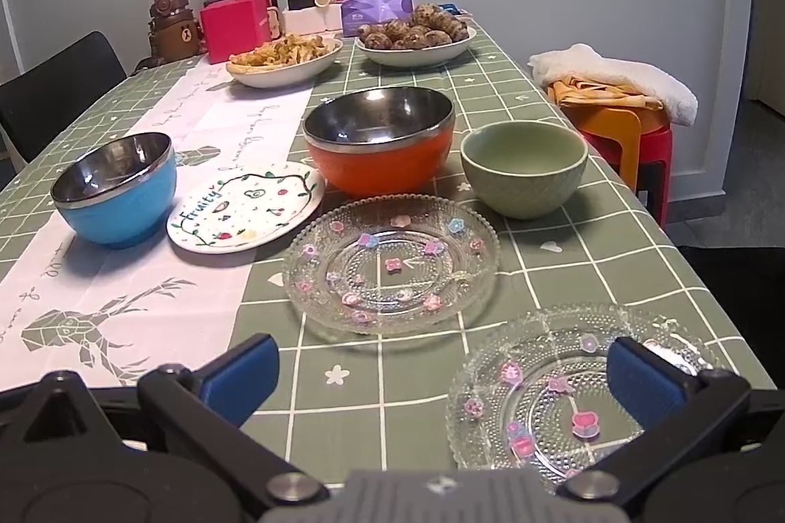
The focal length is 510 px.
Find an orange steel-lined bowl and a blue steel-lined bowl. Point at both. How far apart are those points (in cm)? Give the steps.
Orange steel-lined bowl: pixel (380, 147), depth ≈ 37.4 cm
Blue steel-lined bowl: pixel (117, 191), depth ≈ 35.4 cm
Difference across the image ≈ 22.3 cm
Depth difference = 37.4 - 35.4 = 2.0 cm
Distance = √(difference across the image² + depth difference²) = √(22.3² + 2.0²) = 22.4 cm
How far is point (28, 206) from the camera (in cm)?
49.5
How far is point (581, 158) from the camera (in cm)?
39.0
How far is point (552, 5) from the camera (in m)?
1.23
